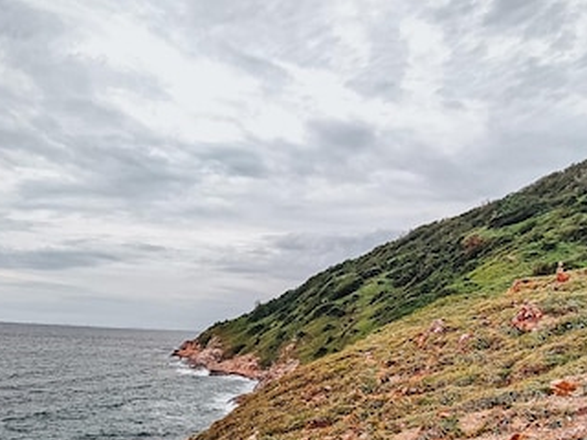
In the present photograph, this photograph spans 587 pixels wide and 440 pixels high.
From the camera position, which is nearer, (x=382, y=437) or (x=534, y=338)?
(x=382, y=437)

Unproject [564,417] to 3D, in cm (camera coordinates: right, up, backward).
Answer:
(868, -648, -1707)

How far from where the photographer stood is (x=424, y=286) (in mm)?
66267

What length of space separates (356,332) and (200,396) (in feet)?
72.2

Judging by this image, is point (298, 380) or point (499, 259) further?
point (499, 259)

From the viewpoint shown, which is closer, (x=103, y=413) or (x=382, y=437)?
(x=382, y=437)

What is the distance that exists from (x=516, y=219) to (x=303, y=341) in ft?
117

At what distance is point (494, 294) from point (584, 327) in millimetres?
20241

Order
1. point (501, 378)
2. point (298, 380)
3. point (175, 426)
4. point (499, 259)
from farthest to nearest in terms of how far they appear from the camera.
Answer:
1. point (499, 259)
2. point (175, 426)
3. point (298, 380)
4. point (501, 378)

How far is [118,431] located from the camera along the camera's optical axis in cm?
4618

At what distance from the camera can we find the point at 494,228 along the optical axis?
262 ft

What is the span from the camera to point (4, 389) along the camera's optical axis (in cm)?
6527

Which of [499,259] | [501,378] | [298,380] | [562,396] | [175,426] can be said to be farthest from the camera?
[499,259]

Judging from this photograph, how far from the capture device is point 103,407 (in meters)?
57.3

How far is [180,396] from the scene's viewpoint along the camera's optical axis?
216 ft

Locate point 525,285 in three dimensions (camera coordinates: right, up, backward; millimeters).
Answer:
(17818, -5377, -42002)

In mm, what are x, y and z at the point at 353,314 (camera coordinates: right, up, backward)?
(7939, -13348, -71770)

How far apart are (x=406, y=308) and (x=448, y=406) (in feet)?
128

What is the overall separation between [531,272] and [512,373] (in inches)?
1169

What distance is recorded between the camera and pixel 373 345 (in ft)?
134

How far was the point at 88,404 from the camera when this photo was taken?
58.8 metres

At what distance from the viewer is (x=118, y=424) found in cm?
4928

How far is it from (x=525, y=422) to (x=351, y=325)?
161 feet
